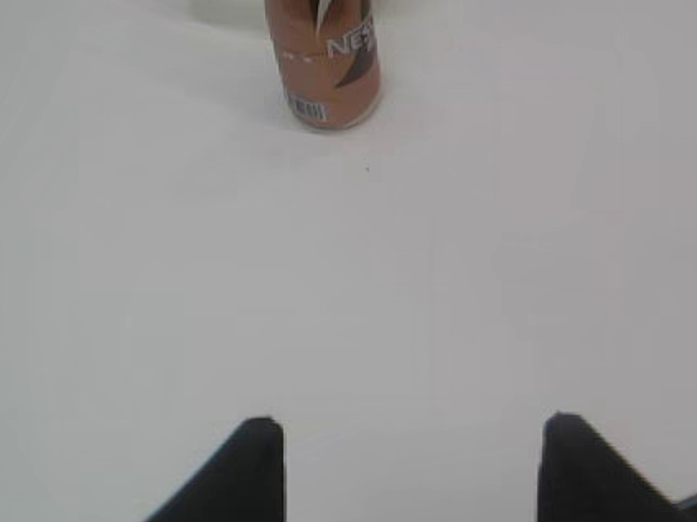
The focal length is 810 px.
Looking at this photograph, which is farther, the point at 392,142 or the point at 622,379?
the point at 392,142

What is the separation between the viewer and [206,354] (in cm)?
40.4

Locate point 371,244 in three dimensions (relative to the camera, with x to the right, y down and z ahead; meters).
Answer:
(0.012, -0.009, 0.433)

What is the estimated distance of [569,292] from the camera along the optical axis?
40.1 centimetres

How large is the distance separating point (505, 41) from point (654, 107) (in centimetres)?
10.4

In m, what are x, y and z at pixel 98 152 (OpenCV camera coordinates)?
(-0.148, -0.065, 0.494)

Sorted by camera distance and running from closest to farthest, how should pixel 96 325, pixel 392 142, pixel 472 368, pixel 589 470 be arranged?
pixel 589 470 < pixel 472 368 < pixel 96 325 < pixel 392 142

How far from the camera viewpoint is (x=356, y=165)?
18.34 inches

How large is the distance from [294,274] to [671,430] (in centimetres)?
19.9

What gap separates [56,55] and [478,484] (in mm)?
394

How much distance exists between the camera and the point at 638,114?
464 millimetres

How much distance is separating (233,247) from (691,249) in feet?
0.787

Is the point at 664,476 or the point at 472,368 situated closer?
the point at 664,476

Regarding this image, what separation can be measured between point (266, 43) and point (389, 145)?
0.125 meters

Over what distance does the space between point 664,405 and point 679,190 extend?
12.9 cm

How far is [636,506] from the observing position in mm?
88

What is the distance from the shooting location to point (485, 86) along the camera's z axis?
49.2cm

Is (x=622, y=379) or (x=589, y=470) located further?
(x=622, y=379)

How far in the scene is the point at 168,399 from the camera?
1.289 ft

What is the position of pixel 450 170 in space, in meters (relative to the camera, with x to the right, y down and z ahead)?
(0.058, -0.051, 0.456)

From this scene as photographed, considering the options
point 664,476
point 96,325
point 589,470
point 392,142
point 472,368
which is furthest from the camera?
point 392,142

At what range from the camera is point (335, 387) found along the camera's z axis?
386 millimetres

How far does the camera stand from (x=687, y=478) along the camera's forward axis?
343 mm
